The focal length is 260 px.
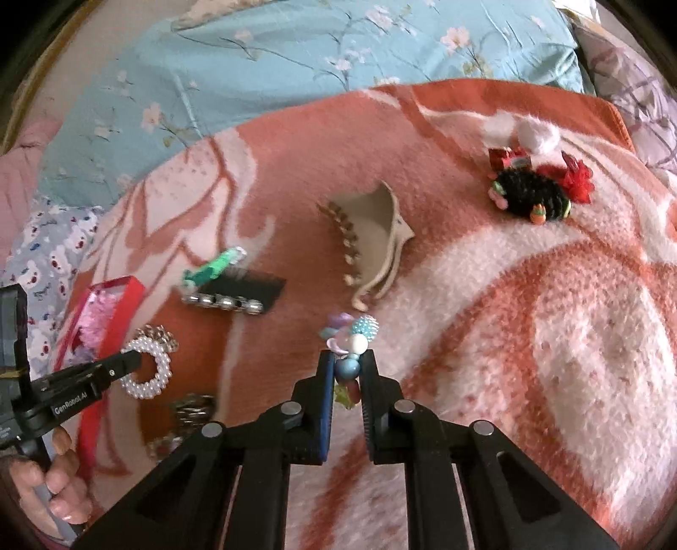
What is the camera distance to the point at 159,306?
25.7cm

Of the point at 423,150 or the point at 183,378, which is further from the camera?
the point at 423,150

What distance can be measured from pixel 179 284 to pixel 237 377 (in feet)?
0.56

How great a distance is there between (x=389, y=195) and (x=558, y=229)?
0.453 feet

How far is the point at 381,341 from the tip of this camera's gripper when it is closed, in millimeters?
32

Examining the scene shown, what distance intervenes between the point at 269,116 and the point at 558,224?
0.41 m

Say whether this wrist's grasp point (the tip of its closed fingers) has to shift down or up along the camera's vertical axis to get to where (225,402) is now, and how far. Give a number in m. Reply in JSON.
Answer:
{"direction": "down", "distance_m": 0.047}

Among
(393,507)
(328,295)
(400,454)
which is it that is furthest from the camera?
(328,295)

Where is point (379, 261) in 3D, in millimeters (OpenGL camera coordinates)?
(22, 18, -159)

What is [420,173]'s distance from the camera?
8.78 inches

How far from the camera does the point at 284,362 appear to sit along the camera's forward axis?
0.17 meters

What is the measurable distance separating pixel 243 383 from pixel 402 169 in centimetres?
23.6

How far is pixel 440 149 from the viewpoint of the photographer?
0.24m

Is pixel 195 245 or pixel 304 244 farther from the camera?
pixel 195 245

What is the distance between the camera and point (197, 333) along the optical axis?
0.23 m

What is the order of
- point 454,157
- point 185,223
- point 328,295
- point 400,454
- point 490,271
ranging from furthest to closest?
point 185,223 > point 454,157 > point 328,295 > point 490,271 > point 400,454

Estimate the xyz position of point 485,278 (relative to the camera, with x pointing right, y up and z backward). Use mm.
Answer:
(89, 7, -148)

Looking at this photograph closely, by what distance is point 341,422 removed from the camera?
0.421ft

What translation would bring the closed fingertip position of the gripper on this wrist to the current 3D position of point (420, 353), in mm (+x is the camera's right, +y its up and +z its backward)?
(41, 1, -9)

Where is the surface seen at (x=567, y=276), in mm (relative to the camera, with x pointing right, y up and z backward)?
(151, 9, -128)

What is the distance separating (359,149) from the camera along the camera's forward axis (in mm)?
283

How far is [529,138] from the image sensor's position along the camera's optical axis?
0.637ft

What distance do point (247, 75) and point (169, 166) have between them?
21.9 cm

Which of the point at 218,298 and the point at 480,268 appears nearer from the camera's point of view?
the point at 480,268

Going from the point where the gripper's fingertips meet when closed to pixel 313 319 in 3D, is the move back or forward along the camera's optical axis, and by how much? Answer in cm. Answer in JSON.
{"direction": "forward", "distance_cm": 5.1}

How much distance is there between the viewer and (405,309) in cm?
15.7

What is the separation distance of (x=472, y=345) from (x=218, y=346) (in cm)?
19.9
